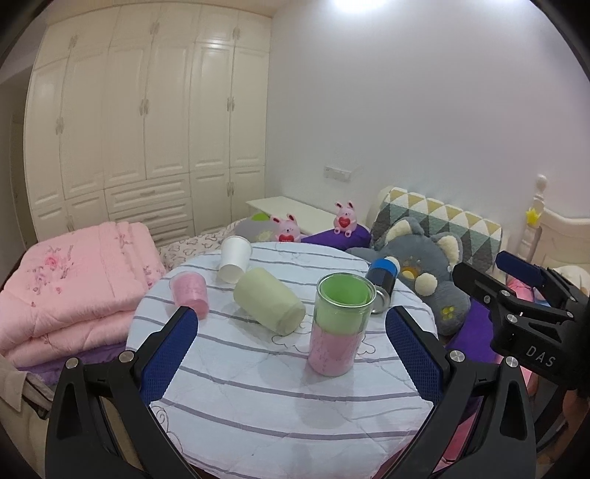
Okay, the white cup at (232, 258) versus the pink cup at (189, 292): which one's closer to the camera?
the pink cup

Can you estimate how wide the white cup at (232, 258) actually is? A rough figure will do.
about 0.06m

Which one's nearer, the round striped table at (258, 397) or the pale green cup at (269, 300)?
the round striped table

